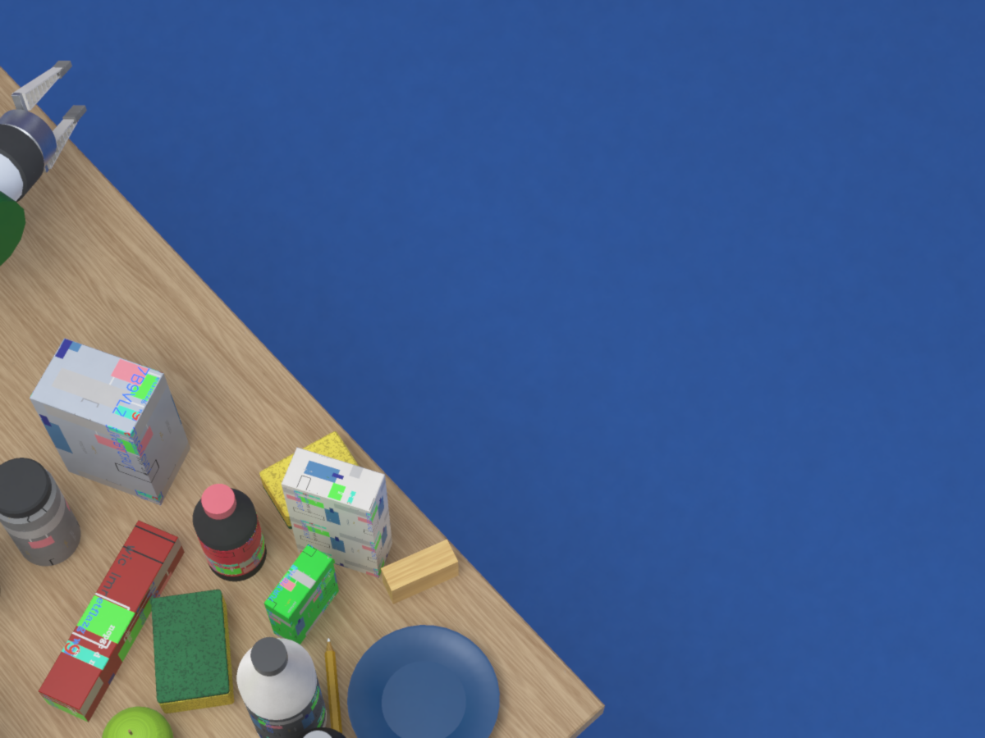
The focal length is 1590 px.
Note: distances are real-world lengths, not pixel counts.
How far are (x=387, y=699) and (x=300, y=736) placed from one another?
0.427 feet

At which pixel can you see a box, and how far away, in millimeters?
(302, 595), 1456 millimeters

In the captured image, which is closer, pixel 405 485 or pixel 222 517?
pixel 222 517

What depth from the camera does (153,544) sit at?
1527 mm

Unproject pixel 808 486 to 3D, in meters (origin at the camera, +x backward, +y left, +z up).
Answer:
(-2.497, -0.495, -0.185)

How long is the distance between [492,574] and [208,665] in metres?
0.983

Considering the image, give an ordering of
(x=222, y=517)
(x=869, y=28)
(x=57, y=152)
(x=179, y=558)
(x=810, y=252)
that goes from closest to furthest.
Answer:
(x=222, y=517)
(x=179, y=558)
(x=57, y=152)
(x=810, y=252)
(x=869, y=28)

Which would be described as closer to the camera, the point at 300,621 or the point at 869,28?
the point at 300,621

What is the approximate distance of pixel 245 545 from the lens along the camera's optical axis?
149.1cm

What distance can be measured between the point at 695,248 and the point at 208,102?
35.52 inches

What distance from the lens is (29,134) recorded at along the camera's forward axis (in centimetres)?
160.0

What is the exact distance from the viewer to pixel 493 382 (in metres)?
2.574

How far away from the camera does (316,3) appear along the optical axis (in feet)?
9.645

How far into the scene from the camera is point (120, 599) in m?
1.500

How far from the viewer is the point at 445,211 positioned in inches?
107.43

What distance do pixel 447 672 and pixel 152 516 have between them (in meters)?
0.337

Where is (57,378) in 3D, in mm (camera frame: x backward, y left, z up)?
(-1470, 402, -9)

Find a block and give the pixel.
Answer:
(419, 571)

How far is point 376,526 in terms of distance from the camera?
1.461 m
